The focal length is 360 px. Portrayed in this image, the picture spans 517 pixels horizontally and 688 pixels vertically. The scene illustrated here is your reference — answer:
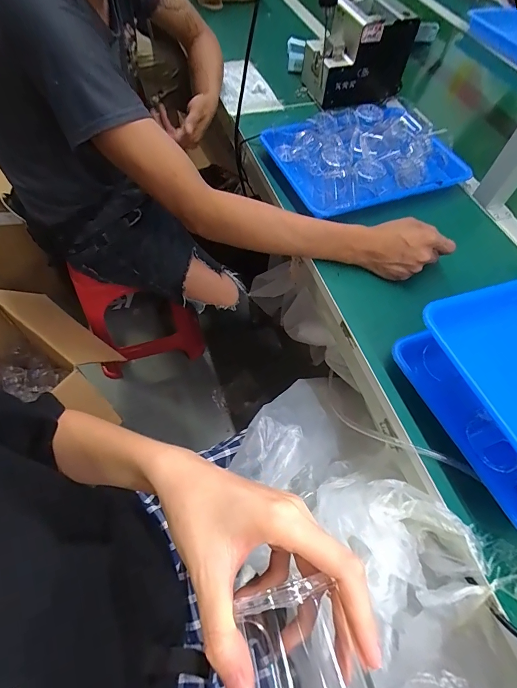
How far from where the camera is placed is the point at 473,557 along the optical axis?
375 millimetres

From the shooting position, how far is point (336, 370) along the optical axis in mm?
686

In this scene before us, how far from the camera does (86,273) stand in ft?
2.78

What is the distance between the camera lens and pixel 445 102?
1.50 meters

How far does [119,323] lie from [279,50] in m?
1.02

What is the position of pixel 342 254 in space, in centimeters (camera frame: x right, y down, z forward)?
(12.7, -13.5, 55.2)

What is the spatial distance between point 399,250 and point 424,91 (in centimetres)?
145.3

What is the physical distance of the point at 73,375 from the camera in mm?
776

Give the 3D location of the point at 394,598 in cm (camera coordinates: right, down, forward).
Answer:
(14.3, 26.9, 38.6)

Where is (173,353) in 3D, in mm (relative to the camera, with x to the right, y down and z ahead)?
(-292, 33, 1230)

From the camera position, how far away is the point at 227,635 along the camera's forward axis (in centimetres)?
16.6

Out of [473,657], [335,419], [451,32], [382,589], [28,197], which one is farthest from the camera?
[451,32]

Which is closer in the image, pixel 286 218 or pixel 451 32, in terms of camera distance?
pixel 286 218

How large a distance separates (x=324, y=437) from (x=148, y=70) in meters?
1.41

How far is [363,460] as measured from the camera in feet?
1.88

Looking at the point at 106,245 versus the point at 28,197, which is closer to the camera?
the point at 28,197

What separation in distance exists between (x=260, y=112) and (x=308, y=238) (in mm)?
411

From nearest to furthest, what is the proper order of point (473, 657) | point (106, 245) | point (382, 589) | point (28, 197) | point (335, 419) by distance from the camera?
1. point (382, 589)
2. point (473, 657)
3. point (335, 419)
4. point (28, 197)
5. point (106, 245)

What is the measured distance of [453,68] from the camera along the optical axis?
55.70 inches

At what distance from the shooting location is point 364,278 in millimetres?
565

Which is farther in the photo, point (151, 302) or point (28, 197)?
point (151, 302)

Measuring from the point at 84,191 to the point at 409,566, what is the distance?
745mm

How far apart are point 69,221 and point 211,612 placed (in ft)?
2.58
